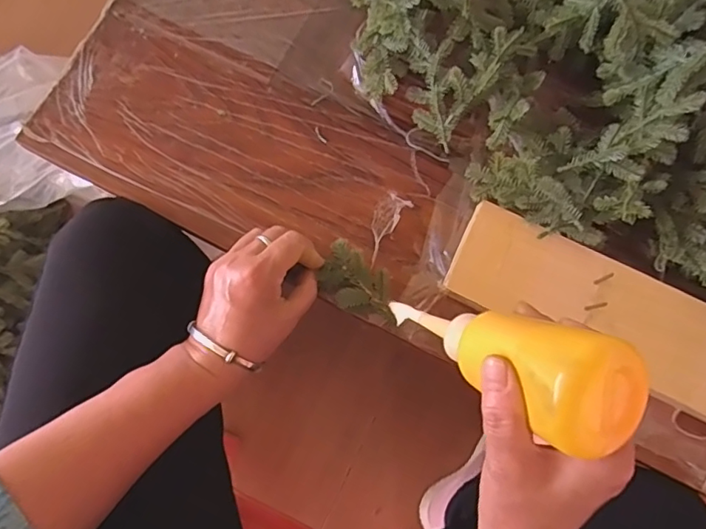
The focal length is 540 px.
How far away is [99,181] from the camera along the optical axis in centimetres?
44.9

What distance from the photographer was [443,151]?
467mm

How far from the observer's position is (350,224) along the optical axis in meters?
0.45

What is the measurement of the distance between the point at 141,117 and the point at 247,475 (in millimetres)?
560

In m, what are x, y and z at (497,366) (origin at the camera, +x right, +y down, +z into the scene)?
(0.069, 0.049, 0.264)

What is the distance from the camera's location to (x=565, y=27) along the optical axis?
444 millimetres

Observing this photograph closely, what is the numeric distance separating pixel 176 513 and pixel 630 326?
1.347 ft

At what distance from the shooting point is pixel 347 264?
42.5cm

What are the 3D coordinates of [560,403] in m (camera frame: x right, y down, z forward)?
(0.089, 0.059, 0.235)

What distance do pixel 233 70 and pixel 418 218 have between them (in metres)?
0.21

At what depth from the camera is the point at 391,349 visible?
2.630ft

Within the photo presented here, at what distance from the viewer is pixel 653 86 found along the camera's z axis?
39.6 centimetres

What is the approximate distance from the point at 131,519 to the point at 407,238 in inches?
13.54

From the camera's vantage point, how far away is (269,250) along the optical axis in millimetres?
376

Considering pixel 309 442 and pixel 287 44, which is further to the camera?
pixel 309 442

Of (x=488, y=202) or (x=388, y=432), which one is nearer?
(x=488, y=202)

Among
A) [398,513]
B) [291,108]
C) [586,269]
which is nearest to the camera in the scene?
[586,269]

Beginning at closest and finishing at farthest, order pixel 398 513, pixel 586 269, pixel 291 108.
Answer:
pixel 586 269 < pixel 291 108 < pixel 398 513

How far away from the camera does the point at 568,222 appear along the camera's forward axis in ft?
1.39

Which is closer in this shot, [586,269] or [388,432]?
[586,269]

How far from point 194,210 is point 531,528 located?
33.1 centimetres

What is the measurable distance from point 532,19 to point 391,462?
0.61m

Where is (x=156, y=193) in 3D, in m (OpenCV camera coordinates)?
(-0.165, -0.060, 0.449)
